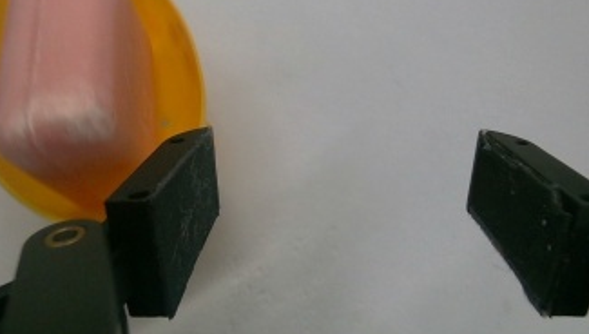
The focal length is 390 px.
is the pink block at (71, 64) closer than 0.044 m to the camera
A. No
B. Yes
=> A.
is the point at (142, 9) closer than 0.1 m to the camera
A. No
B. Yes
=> A.
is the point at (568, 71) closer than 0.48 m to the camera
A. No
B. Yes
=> B.
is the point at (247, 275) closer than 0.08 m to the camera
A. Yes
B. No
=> B.
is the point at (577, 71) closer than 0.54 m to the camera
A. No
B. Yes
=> B.
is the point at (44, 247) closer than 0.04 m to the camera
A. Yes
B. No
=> B.
